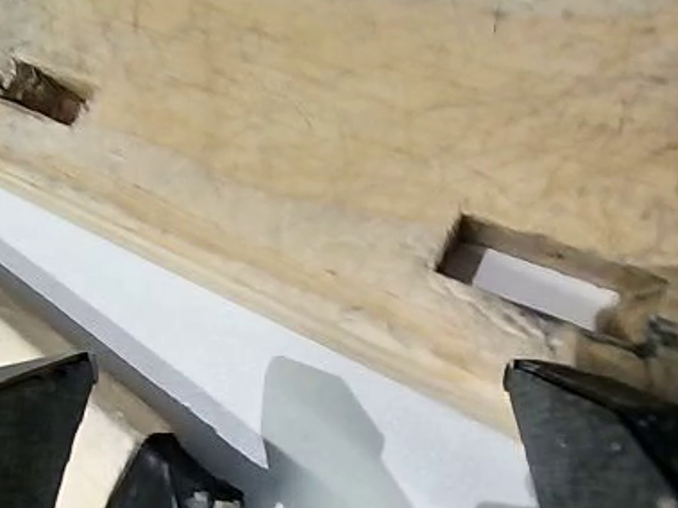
- What's nearer the camera in this picture, the spot at pixel (58, 462) or the spot at pixel (290, 61)?
- The spot at pixel (58, 462).
- Please estimate how far the spot at pixel (52, 401) lies from the spot at pixel (290, 61). In centimetres, please.
- 9.6 cm.
- Tell me how far into the scene the spot at pixel (337, 86) sits, measured from the camera. In centimetres, please.
- 13.3 cm.
- How far into the scene is the spot at pixel (52, 401), counting from the camera in centimetres?
- 8.1 cm.
